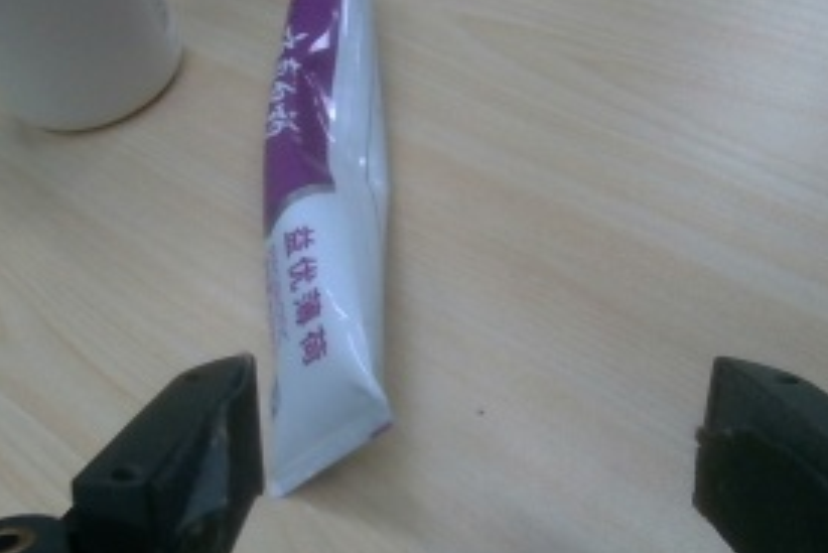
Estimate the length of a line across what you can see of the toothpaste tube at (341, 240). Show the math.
Real size ~ 3.1 cm
Opposite edges: (268, 242), (383, 239)
Size in the image = sqrt((383 - 268)**2 + (242 - 239)**2) = 115 px
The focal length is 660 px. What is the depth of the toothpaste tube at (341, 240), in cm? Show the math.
Distance from the camera = focal length * real size / size in the image = 660 * 3.1 / 115 = 17.8 cm
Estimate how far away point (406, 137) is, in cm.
22.3
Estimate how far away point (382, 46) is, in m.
0.251
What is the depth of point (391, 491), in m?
0.159
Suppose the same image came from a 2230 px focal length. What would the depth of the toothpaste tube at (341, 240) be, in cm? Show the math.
Distance from the camera = focal length * real size / size in the image = 2230 * 3.1 / 115 = 60.1 cm
